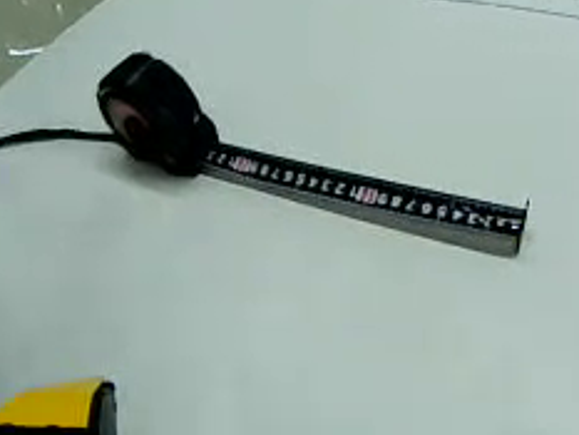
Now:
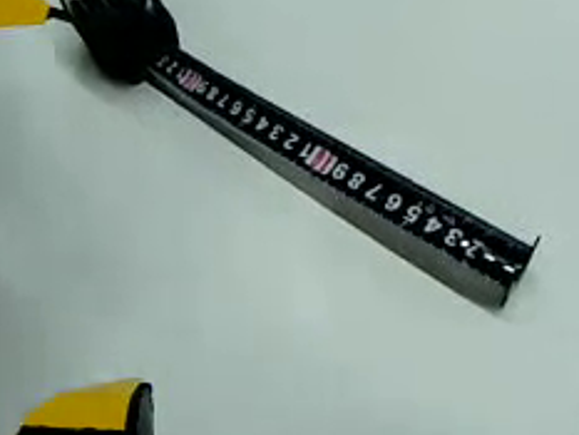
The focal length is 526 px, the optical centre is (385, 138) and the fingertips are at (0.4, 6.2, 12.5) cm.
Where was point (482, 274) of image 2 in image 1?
[501, 235]
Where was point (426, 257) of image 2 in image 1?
[457, 236]
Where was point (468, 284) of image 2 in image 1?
[490, 245]
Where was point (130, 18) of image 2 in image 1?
[186, 125]
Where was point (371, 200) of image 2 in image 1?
[411, 210]
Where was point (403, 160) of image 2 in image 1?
[423, 179]
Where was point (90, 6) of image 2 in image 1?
[151, 120]
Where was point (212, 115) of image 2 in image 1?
[269, 185]
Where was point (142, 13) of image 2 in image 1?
[192, 120]
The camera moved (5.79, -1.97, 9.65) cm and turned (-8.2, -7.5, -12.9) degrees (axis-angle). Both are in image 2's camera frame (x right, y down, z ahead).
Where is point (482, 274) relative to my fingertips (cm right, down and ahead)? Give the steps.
Same point in image 1: (501, 235)
Lens distortion: small
With the camera's turn undone = (501, 235) rotated by (8.2, 7.5, 12.9) degrees = (555, 193)
Disparity in y = 193 − 274 = -81 px
Pixels from centre = 193 − 138 = 55 px
Depth = (focal length × move down − pixels from centre × move ahead) / disparity = (526 × (-1.97) − 55 × 9.65) / (-81) = (-1036.22 − 530.75) / (-81) = -1566.97 / (-81) = 19.3 cm
Right of the camera ≈ 3.7 cm
Down from the camera ≈ 5.2 cm
From the fingertips = (right, down, depth) − fingertips = (3.7, 5.2, 19.3) − (0.4, 6.2, 12.5) = (3.3, -1.0, 6.8) cm
If I closed now, would that point be between the fingertips? no
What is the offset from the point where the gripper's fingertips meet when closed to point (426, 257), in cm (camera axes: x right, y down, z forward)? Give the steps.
Same point in image 1: (457, 236)
Lens distortion: small
With the camera's turn undone = (457, 236) rotated by (8.2, 7.5, 12.9) degrees = (511, 183)
Disparity in x = 511 − 426 = 85 px
Pixels from centre = 511 − 385 = 126 px
Depth = (focal length × move right − pixels from centre × move ahead) / disparity = (526 × 5.79 − 126 × 9.65) / 85 = (3045.54 − 1215.9) / 85 = 1829.64 / 85 = 21.5 cm
Right of the camera = (x − centre x) × depth / focal length = (426 − 385) × 21.5 / 526 = 1.7 cm
Down from the camera = (y − centre y) × depth / focal length = (257 − 138) × 21.5 / 526 = 4.9 cm
From the fingertips = (right, down, depth) − fingertips = (1.7, 4.9, 21.5) − (0.4, 6.2, 12.5) = (1.3, -1.3, 9.0) cm
If I closed now, would that point be between the fingertips? no
